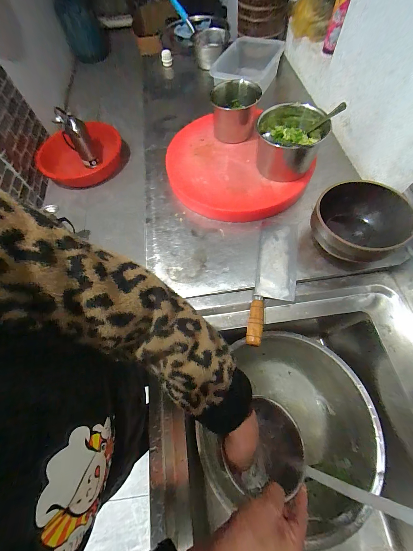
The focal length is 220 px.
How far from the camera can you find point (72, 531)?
0.569ft

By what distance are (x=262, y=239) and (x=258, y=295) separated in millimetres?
150

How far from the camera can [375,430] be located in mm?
473

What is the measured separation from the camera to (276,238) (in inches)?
21.17

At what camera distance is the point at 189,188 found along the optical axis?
1.901 feet

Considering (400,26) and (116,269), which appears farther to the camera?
(400,26)

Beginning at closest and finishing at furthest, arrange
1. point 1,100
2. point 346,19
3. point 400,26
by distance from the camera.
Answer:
point 400,26 → point 346,19 → point 1,100

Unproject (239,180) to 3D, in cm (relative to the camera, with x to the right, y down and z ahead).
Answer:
(8.6, -24.6, 57.8)

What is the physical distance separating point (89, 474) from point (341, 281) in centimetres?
53.2

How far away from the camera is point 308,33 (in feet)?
2.337

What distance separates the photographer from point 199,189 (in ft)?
1.893

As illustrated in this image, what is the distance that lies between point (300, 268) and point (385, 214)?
19.5 centimetres

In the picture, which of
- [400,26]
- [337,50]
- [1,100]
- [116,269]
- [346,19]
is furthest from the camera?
[1,100]

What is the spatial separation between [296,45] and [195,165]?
59.2 cm

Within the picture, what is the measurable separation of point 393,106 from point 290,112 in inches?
8.29

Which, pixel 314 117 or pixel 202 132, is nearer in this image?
pixel 314 117

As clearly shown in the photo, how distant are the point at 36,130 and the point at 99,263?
2177 mm

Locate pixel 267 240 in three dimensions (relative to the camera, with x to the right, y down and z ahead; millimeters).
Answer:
(149, -85, 539)

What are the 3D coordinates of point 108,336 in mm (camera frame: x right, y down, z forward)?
(-89, 55, 201)

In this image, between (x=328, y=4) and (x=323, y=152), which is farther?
(x=328, y=4)

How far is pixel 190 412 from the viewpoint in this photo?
0.279 m

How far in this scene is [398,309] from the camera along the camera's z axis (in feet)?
1.529

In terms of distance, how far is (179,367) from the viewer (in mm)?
250
